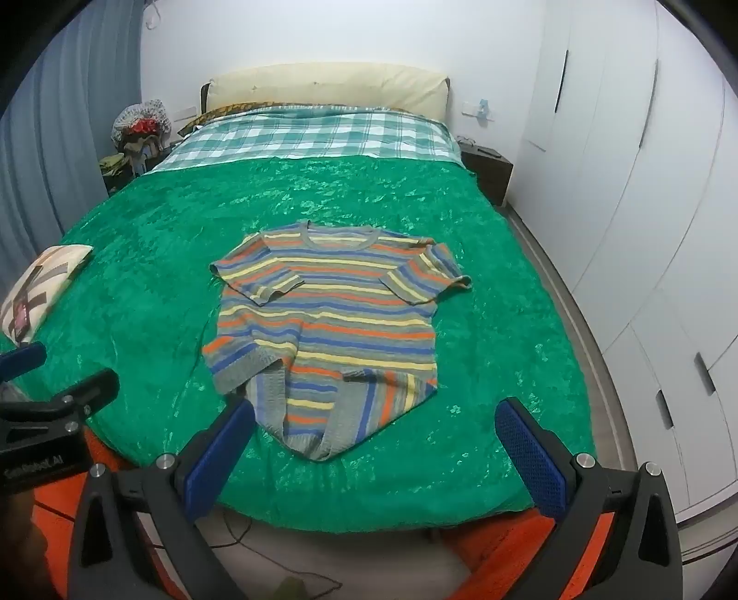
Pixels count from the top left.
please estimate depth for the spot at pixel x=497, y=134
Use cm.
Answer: 170.9cm
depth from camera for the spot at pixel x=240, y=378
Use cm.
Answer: 34.8cm
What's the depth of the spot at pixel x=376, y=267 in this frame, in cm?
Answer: 55.9cm
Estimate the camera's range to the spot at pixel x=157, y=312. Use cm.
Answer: 43.6cm
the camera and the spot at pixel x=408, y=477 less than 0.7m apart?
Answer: Yes
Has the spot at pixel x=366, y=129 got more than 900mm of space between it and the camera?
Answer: Yes
